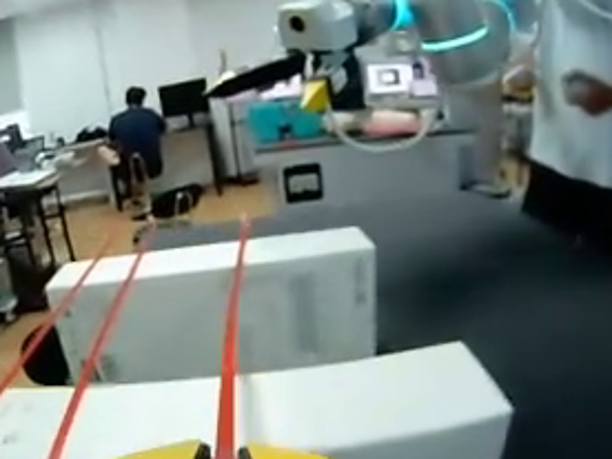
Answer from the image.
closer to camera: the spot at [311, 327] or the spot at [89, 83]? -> The spot at [311, 327], it seems.
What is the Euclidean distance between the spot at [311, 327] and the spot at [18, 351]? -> Around 216.2 cm, point to point.
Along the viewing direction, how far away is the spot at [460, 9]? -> 56.0 cm or so.
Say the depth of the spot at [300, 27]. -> Looks like 55.5 cm.
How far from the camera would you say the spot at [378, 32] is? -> Close to 61.6 cm.
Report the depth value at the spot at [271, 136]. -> I'd estimate 207.2 cm.
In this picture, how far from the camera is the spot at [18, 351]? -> Roughly 195.1 cm.
